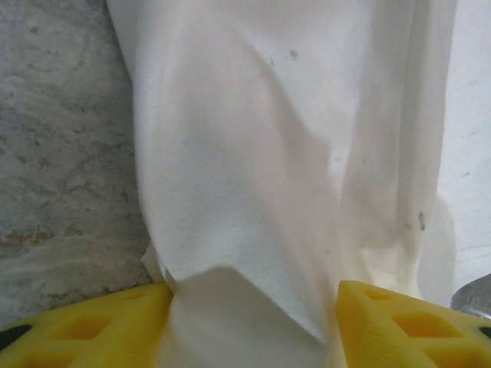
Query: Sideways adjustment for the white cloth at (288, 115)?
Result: right by 1.1 cm
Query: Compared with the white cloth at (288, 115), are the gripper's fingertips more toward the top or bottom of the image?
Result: bottom
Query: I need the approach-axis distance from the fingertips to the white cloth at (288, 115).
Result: 2.9 cm
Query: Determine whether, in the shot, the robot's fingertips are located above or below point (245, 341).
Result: above
